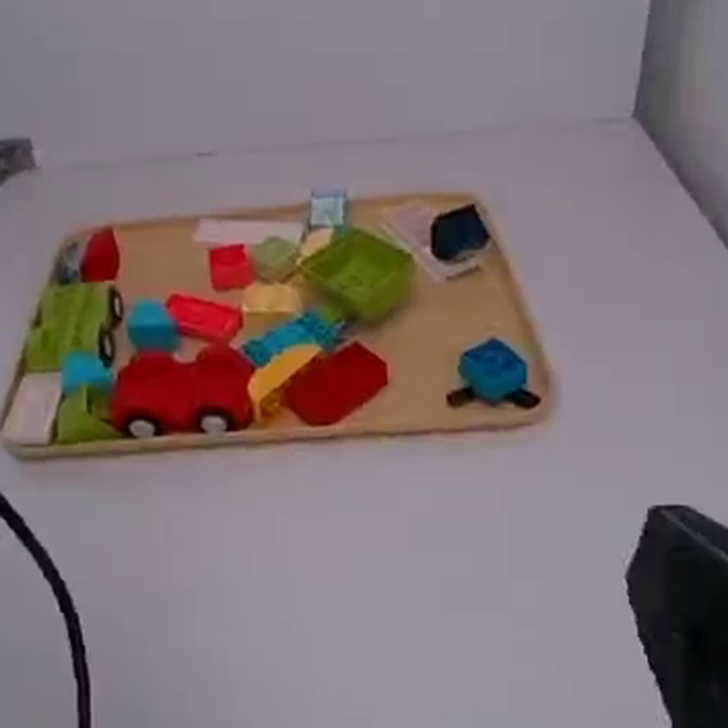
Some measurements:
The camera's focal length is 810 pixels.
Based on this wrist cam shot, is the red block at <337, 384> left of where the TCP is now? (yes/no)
no

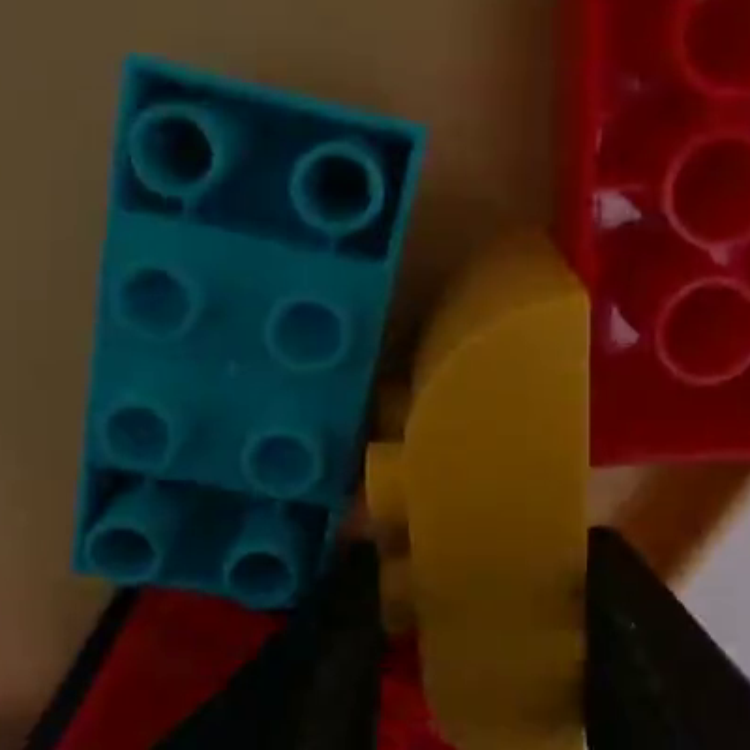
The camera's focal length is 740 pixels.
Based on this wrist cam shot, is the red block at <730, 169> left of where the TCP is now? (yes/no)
no

